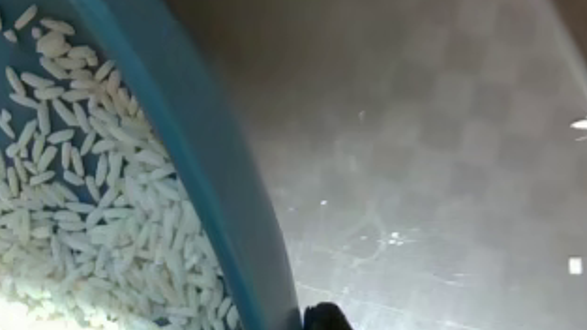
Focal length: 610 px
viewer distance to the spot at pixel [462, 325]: 0.195 m
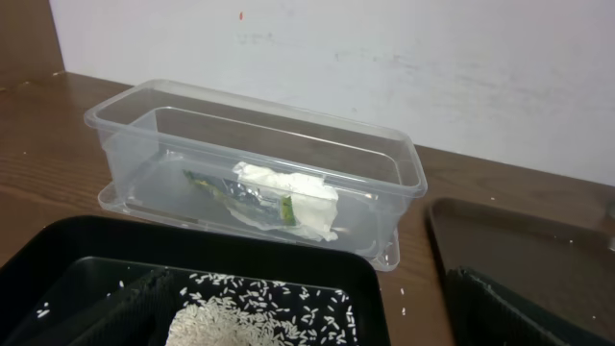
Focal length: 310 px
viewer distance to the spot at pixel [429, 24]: 0.507 m
